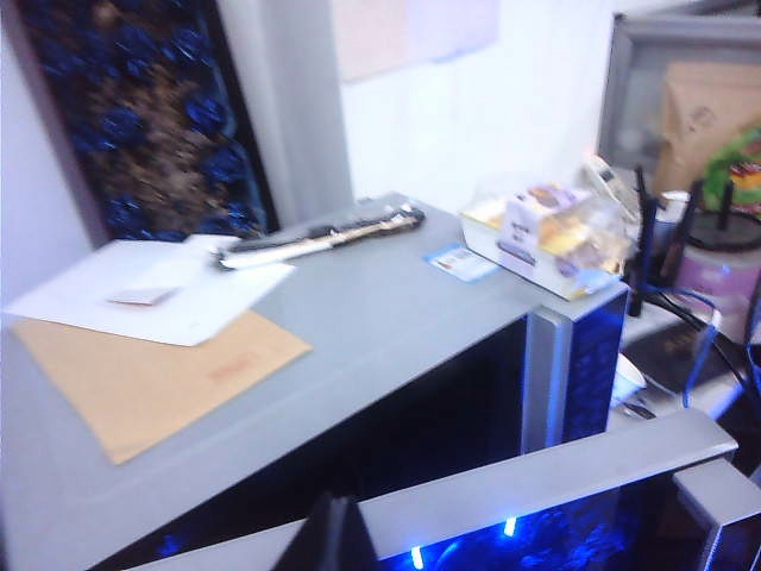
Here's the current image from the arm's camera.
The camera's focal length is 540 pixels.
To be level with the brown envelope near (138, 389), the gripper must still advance 22.5 centimeters.
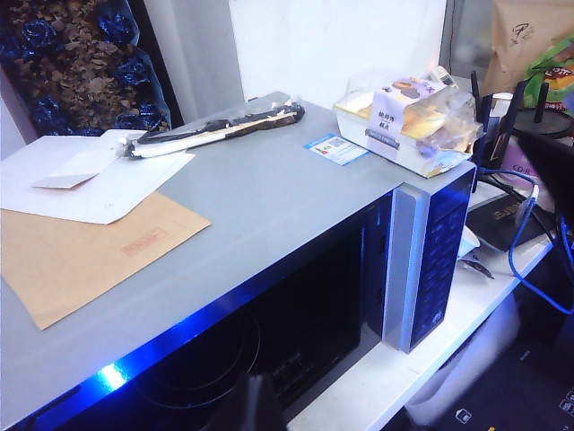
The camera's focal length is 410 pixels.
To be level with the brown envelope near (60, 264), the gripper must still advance 19.6 centimeters.
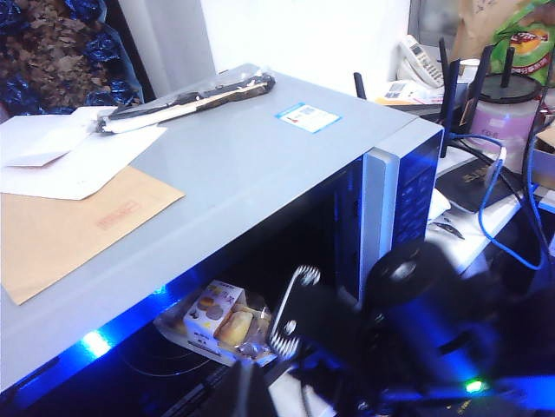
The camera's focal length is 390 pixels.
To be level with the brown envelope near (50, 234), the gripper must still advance 19.9 centimeters.
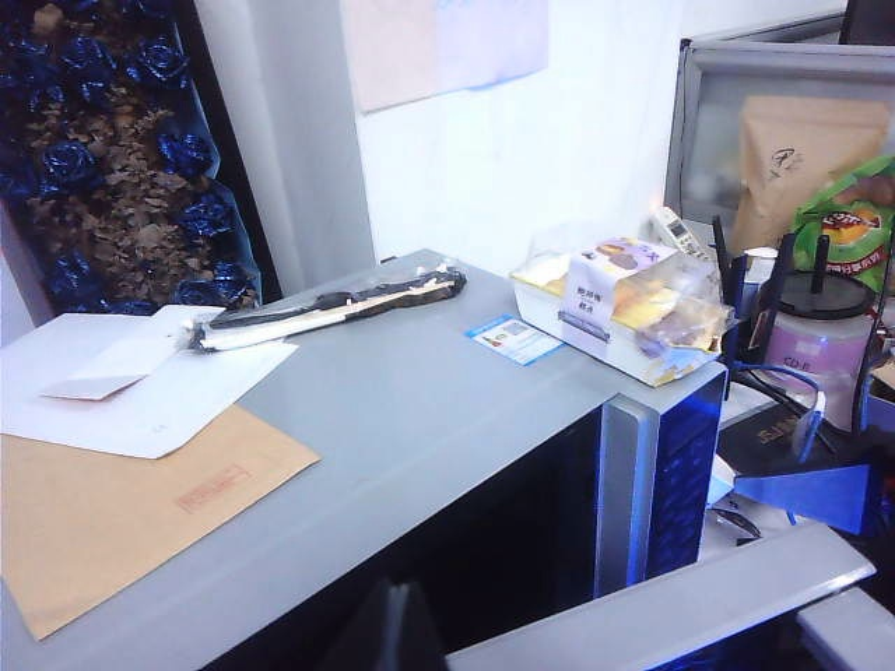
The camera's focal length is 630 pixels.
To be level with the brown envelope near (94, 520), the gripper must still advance 16.6 centimeters.
